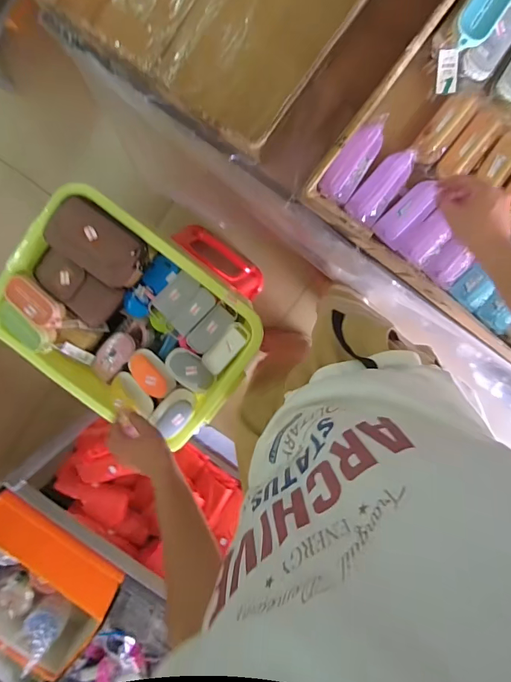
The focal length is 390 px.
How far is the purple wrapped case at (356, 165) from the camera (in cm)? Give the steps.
Edges: (386, 114), (329, 200)
Real size ≈ 17.8 cm
Size in the image = √((386 − 329)² + (200 − 114)²) = 103 px
Depth = focal length × real size / size in the image = 390 × 17.8 / 103 = 67.4 cm
